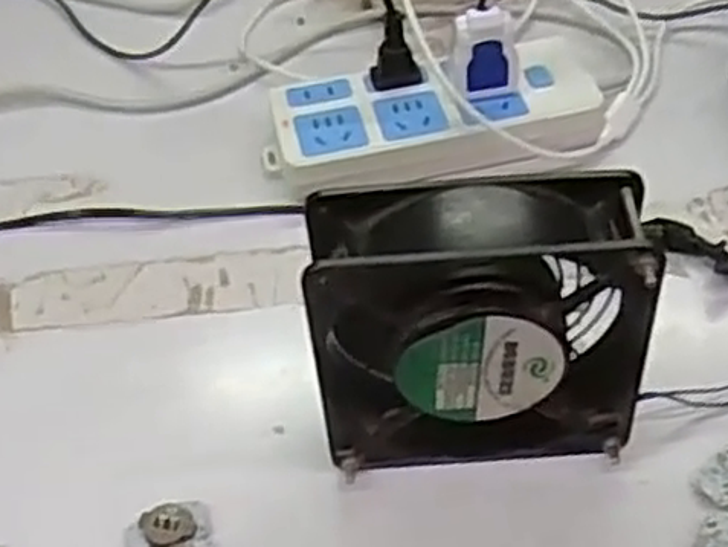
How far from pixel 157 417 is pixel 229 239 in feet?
0.35

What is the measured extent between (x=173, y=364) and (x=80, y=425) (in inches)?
1.86

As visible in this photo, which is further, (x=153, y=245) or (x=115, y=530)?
(x=153, y=245)

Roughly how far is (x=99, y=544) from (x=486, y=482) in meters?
0.15

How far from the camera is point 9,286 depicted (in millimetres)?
501

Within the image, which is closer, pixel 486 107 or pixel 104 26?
pixel 486 107

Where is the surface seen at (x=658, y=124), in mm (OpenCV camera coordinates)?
(159, -80, 544)

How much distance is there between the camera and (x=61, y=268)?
1.661ft

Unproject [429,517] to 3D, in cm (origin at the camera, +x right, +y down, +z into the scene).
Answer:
(2.6, 9.7, 40.7)

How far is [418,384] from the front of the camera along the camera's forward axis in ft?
1.23

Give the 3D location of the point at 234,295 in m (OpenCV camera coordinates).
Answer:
(-0.061, 0.010, 0.486)

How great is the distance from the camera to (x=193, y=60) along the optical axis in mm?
613

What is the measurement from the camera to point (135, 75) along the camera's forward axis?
60.8 cm

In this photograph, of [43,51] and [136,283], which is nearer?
[136,283]

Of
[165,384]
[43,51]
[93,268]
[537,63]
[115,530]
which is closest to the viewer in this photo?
[115,530]

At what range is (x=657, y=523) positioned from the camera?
0.39 meters

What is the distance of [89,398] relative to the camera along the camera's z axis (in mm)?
452

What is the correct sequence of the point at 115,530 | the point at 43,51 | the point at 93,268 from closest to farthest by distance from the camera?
the point at 115,530 → the point at 93,268 → the point at 43,51

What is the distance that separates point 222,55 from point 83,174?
11.8 centimetres

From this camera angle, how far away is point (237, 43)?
2.042ft

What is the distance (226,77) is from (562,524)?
335mm

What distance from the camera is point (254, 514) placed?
1.324 ft

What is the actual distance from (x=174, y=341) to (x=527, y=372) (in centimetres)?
17.7
